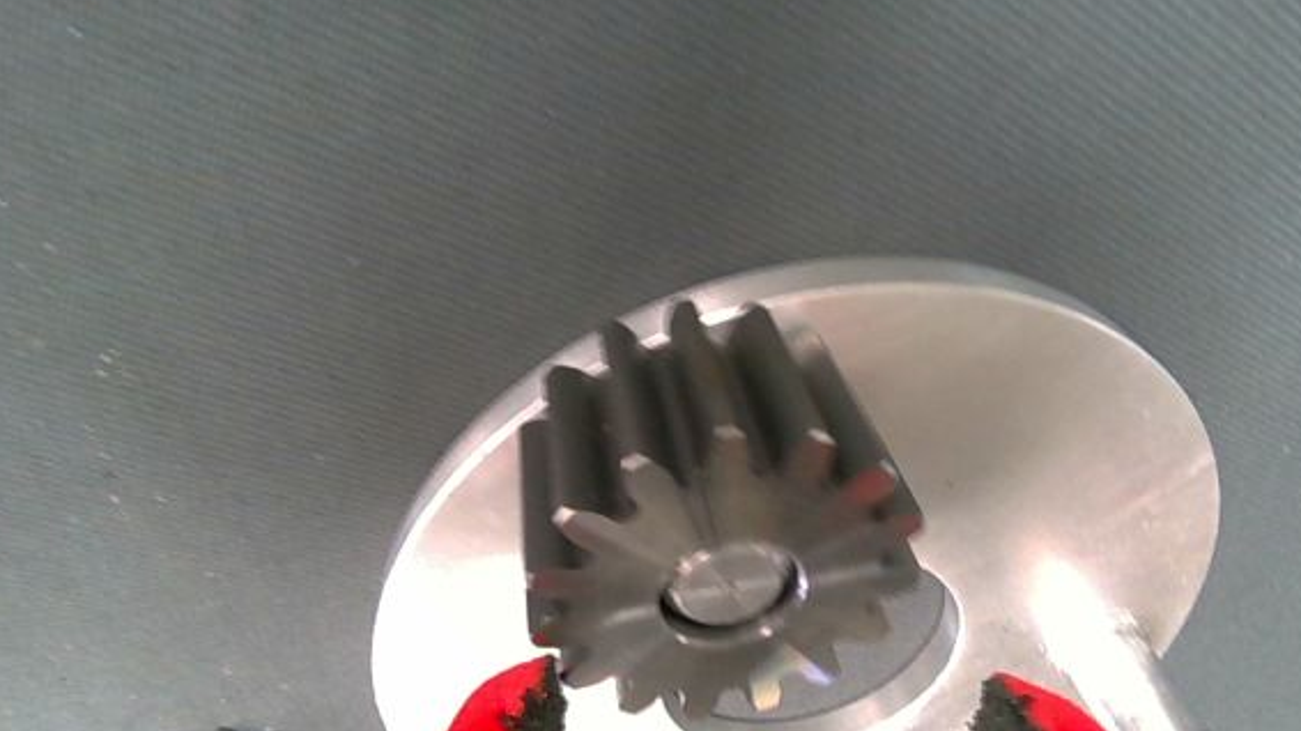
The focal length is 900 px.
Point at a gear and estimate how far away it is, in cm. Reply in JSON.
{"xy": [722, 513], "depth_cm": 9.0}
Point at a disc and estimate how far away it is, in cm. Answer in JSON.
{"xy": [1053, 456], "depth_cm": 13.0}
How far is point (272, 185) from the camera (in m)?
0.092
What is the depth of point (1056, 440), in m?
0.128
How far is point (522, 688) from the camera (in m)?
0.091
